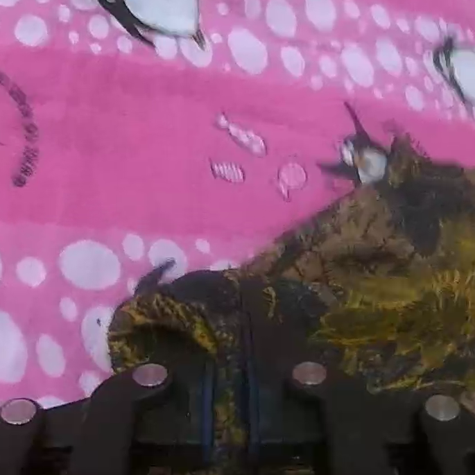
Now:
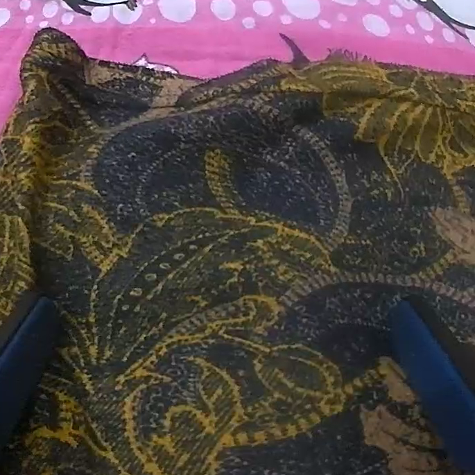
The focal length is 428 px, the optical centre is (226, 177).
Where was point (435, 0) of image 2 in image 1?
[455, 75]
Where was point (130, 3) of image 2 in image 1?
[198, 37]
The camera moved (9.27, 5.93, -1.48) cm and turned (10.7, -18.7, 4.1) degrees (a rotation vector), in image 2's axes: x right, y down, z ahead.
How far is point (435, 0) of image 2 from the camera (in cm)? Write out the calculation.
Same point in image 1: (455, 75)
Lens distortion: too large to triangulate
Estimated depth ≈ 19.8 cm
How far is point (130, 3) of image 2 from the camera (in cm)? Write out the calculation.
Same point in image 1: (198, 37)
Lens distortion: too large to triangulate
Estimated depth ≈ 19.9 cm
